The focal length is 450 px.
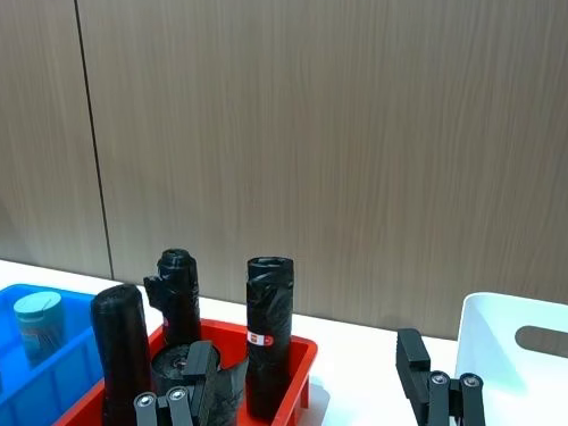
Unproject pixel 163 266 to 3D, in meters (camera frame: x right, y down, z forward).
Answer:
(-0.123, 0.054, 0.460)

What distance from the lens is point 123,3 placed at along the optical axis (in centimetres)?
60.3

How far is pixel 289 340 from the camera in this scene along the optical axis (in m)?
0.45

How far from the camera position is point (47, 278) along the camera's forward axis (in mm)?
770

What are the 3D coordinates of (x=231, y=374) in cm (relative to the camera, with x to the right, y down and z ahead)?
(-3.0, 9.3, 25.9)

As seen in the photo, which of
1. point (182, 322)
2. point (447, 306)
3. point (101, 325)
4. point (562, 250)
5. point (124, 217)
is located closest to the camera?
point (101, 325)

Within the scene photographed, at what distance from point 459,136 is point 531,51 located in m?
0.11

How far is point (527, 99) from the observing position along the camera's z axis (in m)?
0.48

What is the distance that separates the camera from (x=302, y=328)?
63.0 centimetres

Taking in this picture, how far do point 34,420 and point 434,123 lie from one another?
522 mm

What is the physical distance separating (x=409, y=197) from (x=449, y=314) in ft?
0.55

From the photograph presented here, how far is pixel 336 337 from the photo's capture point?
0.61 m

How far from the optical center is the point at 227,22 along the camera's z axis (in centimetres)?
56.5

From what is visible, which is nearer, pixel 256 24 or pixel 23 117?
pixel 256 24

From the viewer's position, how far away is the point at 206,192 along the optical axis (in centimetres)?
65.2

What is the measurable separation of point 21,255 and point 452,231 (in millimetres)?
736

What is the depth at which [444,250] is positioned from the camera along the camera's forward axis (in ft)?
1.84

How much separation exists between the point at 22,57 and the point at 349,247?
0.57 meters

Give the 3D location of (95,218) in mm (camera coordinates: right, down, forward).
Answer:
(-305, 9, 734)

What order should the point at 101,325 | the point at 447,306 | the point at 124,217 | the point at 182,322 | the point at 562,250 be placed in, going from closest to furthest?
the point at 101,325 < the point at 182,322 < the point at 562,250 < the point at 447,306 < the point at 124,217

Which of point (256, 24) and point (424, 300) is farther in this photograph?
point (424, 300)
